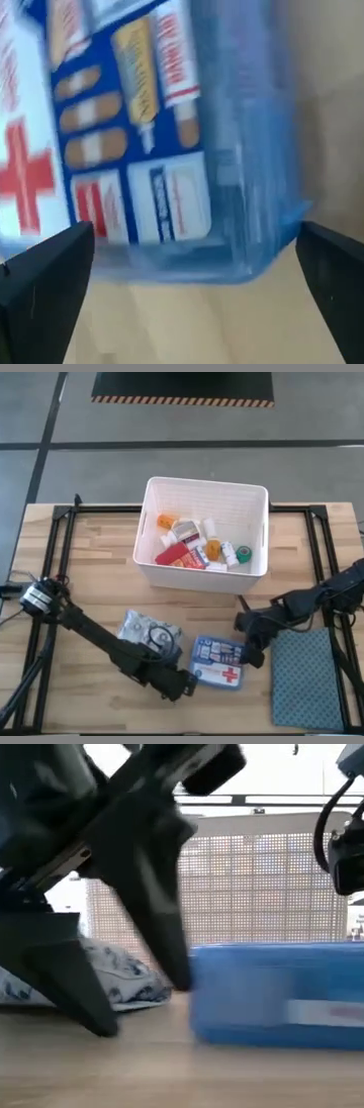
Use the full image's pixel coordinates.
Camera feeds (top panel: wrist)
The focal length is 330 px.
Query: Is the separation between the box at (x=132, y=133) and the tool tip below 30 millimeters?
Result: No
